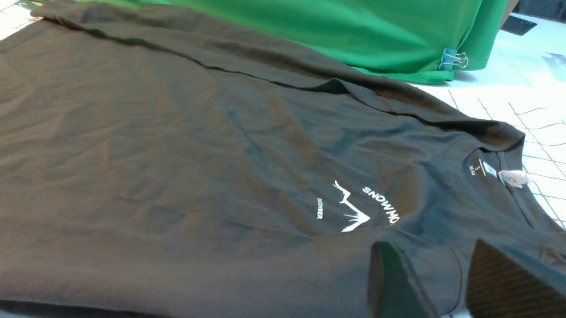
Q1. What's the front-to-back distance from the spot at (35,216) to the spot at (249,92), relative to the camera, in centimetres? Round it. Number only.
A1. 22

